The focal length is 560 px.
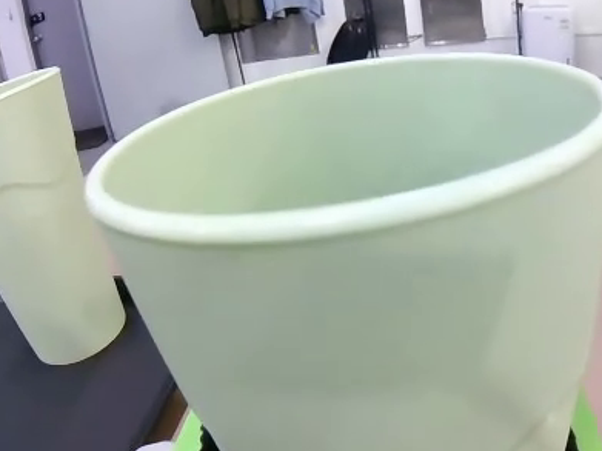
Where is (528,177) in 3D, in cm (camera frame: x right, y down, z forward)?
(2.5, -0.5, 5.8)

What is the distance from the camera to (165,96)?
13.595 feet

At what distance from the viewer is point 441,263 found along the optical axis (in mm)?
60

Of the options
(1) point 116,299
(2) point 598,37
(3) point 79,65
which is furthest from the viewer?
(3) point 79,65

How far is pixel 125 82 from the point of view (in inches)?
163.12

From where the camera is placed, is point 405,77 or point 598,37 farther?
point 598,37

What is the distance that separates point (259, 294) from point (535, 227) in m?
0.033

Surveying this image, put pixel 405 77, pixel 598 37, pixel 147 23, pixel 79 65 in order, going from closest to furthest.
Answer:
pixel 405 77 → pixel 598 37 → pixel 147 23 → pixel 79 65

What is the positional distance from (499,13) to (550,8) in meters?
0.354

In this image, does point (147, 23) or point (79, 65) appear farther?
point (79, 65)

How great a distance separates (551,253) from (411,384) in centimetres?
2.4

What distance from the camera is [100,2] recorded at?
12.671ft

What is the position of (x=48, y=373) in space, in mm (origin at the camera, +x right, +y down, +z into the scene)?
(-152, 86, 303)

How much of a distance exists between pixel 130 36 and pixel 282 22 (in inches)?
46.29

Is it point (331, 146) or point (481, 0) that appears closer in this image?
point (331, 146)

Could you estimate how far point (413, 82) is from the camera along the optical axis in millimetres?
113

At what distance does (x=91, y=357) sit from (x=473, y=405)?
285mm

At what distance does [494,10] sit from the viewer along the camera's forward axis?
135.88 inches

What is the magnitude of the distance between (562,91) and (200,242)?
2.56 inches

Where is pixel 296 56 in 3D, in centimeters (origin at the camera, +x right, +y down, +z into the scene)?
(-5.3, -121.5, 390.8)

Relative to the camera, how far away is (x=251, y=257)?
61mm

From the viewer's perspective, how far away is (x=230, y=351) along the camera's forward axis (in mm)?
70

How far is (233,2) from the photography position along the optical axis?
11.550 ft
